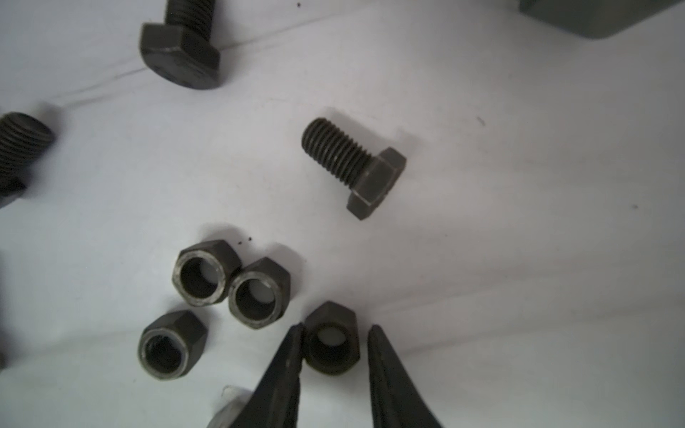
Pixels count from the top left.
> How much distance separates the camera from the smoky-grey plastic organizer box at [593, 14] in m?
0.071 m
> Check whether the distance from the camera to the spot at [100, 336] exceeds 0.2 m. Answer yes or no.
No
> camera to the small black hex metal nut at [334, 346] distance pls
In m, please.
0.097 m
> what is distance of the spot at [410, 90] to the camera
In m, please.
0.088 m
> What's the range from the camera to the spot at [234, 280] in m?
0.088 m
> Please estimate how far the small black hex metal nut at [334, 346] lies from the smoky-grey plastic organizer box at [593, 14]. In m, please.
0.134 m
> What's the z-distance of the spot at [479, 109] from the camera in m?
0.087 m
